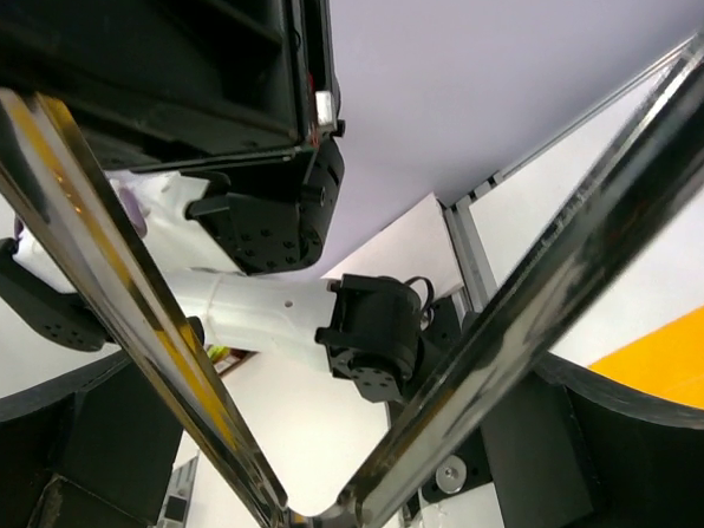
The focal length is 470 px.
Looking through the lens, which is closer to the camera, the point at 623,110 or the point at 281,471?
the point at 623,110

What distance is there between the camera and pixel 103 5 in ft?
0.227

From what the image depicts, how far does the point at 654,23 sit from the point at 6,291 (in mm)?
664

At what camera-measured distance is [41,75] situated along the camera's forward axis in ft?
0.192

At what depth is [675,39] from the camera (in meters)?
0.506

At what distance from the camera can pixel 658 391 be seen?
1.015 ft

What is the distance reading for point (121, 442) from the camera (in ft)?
0.313

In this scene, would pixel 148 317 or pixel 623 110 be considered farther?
pixel 623 110

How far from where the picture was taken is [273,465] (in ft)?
1.895

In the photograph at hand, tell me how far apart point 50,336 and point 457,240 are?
42.6cm

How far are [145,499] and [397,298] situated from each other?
0.919 feet

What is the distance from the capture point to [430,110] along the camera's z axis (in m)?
0.559

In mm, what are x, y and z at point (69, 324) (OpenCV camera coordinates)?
(-230, 49, 375)

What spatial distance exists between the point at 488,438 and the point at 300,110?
9.9 centimetres

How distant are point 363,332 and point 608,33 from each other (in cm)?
43.1

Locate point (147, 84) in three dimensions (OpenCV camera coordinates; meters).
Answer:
(-0.034, -0.030, 0.076)

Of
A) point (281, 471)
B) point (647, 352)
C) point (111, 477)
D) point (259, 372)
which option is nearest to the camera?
point (111, 477)

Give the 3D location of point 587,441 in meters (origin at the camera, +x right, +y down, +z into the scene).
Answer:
(0.037, 0.028, 0.073)

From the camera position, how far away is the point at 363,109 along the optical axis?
557 millimetres

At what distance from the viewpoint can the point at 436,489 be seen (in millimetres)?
393

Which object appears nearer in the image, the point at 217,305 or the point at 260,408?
the point at 217,305

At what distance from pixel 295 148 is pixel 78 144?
5.5 cm

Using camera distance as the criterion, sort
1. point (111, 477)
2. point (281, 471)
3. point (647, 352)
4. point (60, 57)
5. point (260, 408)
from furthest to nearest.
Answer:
point (260, 408) → point (281, 471) → point (647, 352) → point (111, 477) → point (60, 57)
